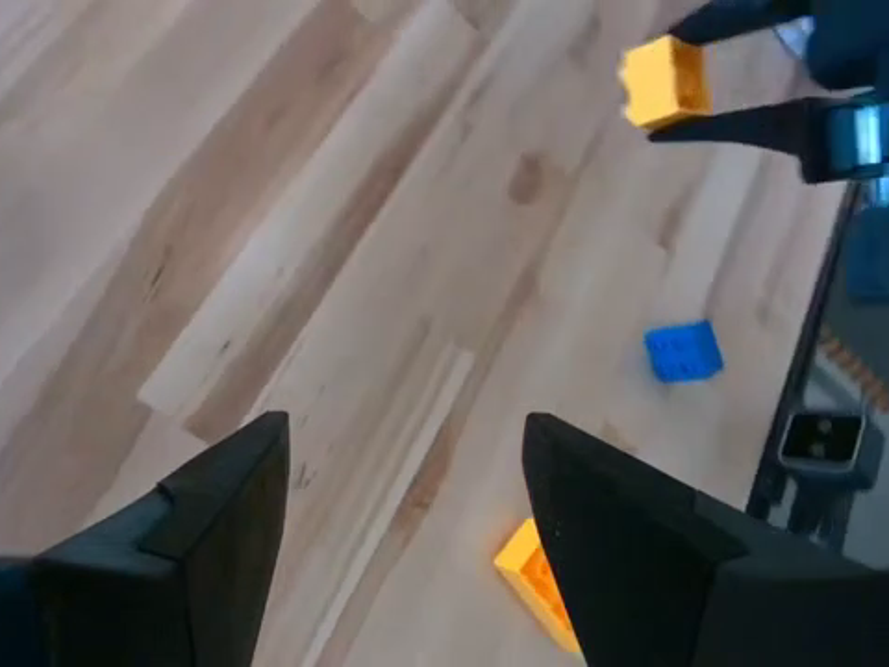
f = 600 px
**Question:** If the orange-yellow plastic brick @ (663, 73) were pushed a little toward the right edge of the frame, would it get farther from the centre?
**Answer:** Yes

**Question:** Someone directly behind the camera, looking where it looks, wants to face the orange-yellow plastic brick @ (663, 73). Should they turn right or left?
**Answer:** Right

**Question:** Reading the photo as a north-up map, which of the blue block @ (680, 345) or the orange-yellow plastic brick @ (663, 73) would you reach first when walking in from its northern edge?
**Answer:** The orange-yellow plastic brick

**Question:** Starting at the middle of the photo, does the path to the blue block @ (680, 345) head away from or towards the right border?
**Answer:** Towards

**Question:** First claim: the blue block @ (680, 345) is nearer the camera than the orange-yellow plastic brick @ (663, 73). Second claim: the orange-yellow plastic brick @ (663, 73) is nearer the camera than the blue block @ (680, 345). Which is true, the first claim or the second claim?
**Answer:** The second claim

